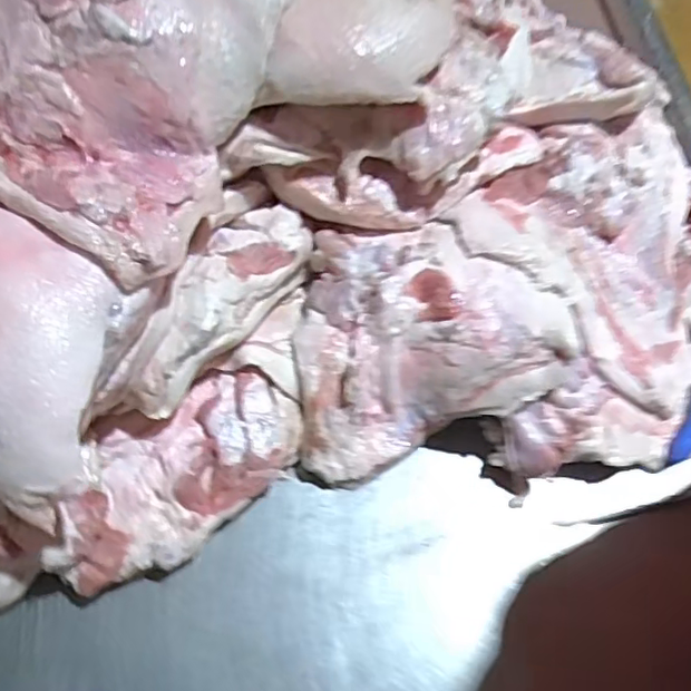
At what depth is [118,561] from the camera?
1.548 feet

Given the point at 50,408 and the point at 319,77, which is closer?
the point at 50,408

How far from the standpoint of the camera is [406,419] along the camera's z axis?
0.534 meters

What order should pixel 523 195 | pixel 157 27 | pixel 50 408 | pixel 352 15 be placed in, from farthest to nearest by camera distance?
pixel 523 195
pixel 352 15
pixel 157 27
pixel 50 408

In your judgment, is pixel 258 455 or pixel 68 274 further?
pixel 258 455

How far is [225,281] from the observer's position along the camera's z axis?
496 mm

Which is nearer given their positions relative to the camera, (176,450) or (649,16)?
(176,450)

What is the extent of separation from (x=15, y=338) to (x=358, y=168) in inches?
10.84

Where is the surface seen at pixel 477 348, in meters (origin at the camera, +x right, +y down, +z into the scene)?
(0.099, 0.003, 0.500)

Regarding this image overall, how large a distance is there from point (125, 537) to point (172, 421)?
9.0 cm

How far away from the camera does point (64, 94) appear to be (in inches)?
17.02

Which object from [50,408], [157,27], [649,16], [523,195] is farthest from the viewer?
[649,16]

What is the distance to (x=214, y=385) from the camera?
0.525m

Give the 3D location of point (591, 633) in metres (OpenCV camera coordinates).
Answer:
(0.193, 0.227, 0.507)

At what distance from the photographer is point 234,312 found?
0.505 m

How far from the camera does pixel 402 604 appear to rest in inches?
19.27

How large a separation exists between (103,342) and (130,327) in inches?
0.87

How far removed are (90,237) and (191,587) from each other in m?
0.262

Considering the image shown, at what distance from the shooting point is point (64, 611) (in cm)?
48.6

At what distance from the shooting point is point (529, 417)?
19.97 inches

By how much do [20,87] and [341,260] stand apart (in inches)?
9.40

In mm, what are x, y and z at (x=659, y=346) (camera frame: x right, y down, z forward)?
(263, 1, 559)

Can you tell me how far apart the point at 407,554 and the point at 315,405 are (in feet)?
0.446
